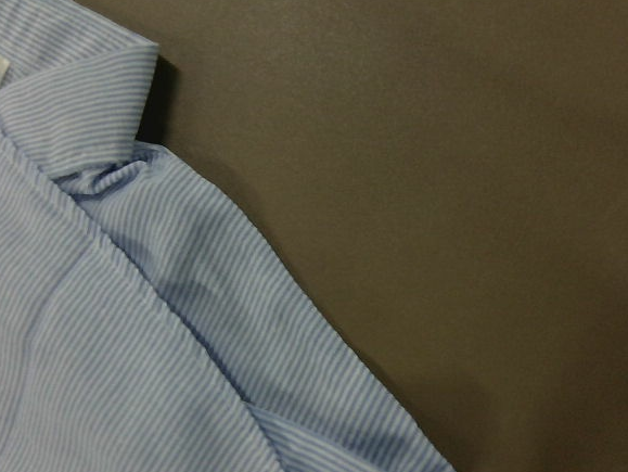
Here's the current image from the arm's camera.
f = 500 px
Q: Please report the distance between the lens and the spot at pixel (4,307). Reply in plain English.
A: The depth is 189 mm.
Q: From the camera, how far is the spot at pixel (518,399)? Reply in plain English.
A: Somewhere near 148 mm.
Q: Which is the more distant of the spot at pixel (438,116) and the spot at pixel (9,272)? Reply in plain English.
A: The spot at pixel (9,272) is further away.
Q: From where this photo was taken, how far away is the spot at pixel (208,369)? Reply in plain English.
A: That's 171 mm.
